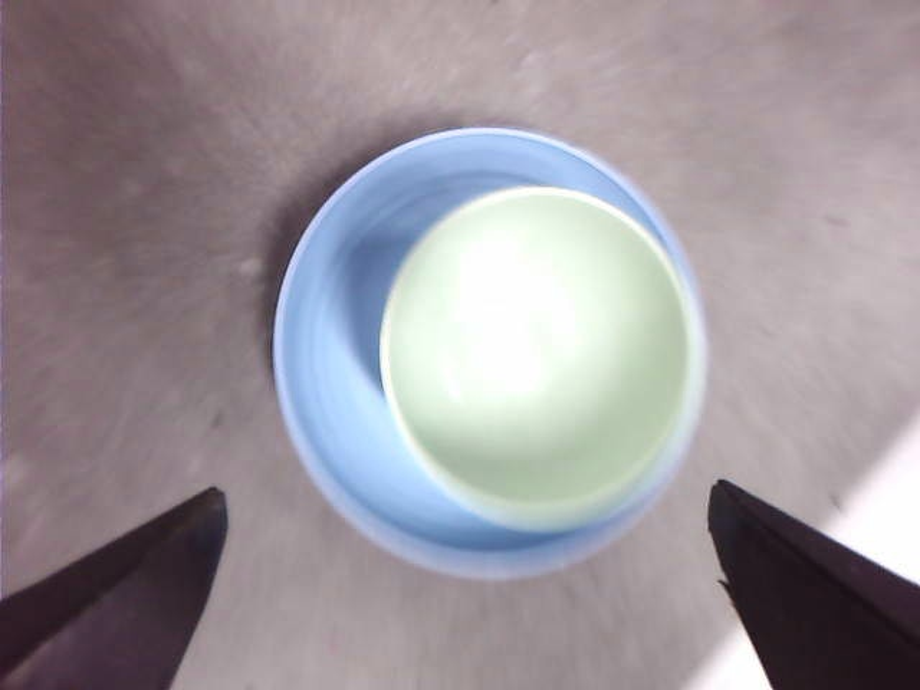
How distant is the green bowl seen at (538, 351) from the gripper fingertips in millimeters? Just the number. 203
Give the horizontal offset in the image from the fingertips to the blue plate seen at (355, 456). (in millimeters) left 52
Still short of the blue plate after the jaws advance 100 mm straight ahead? Write 1 for yes and 0 for no. 1
